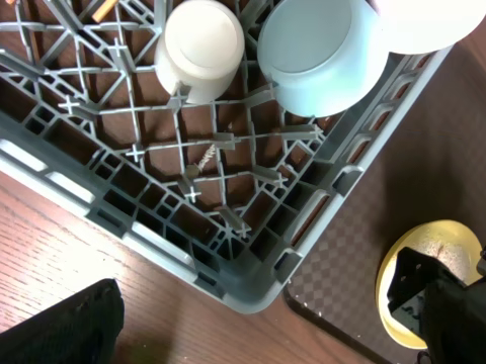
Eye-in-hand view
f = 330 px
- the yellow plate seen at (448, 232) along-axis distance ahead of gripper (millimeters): 308
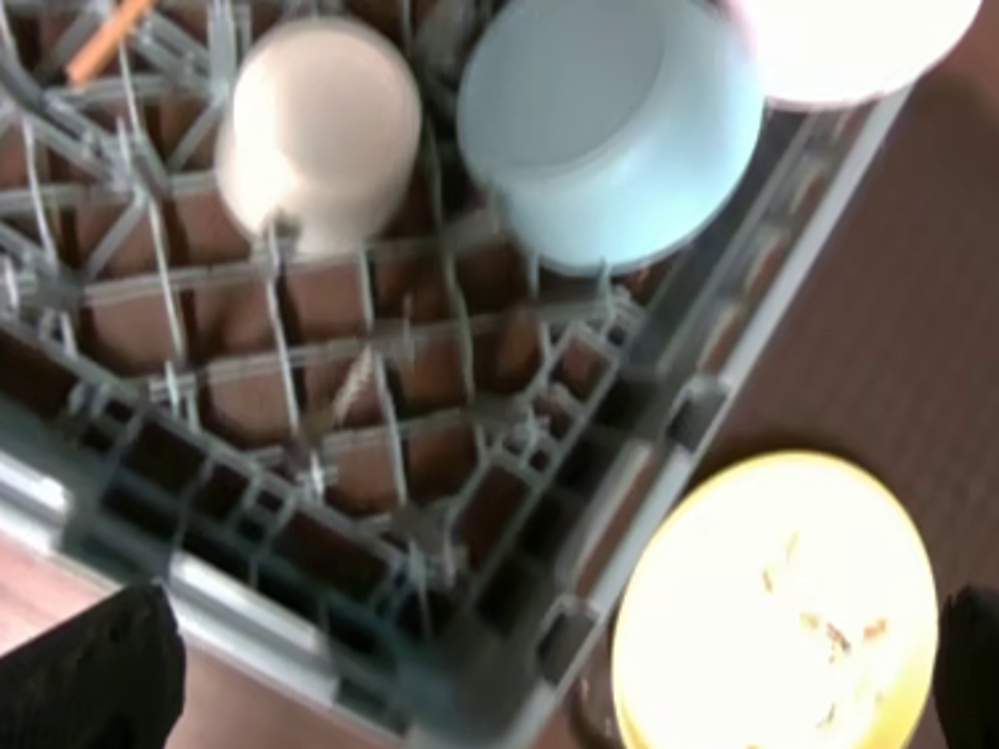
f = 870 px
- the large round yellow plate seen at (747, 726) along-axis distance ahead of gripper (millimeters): 228
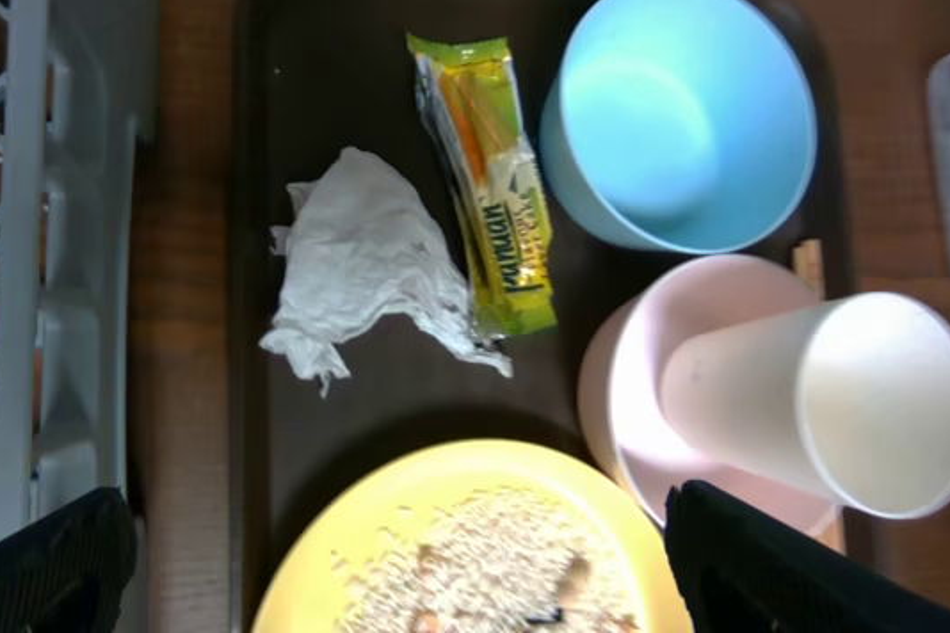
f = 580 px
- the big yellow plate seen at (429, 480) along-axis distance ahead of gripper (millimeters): 116
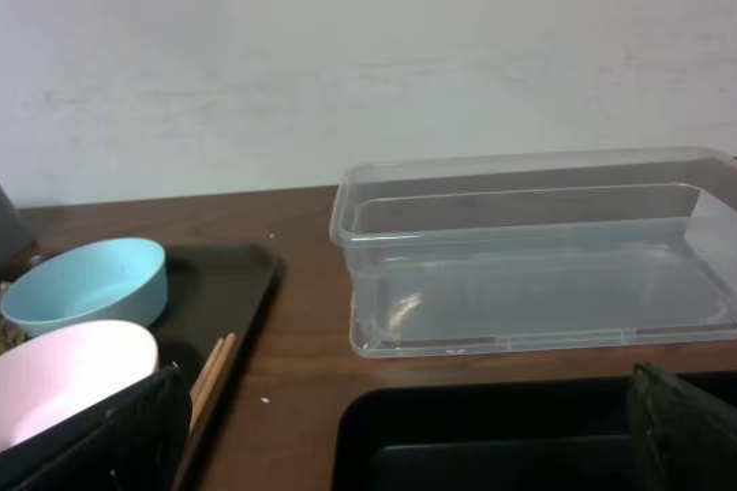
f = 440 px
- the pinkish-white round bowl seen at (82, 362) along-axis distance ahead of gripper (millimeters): 170
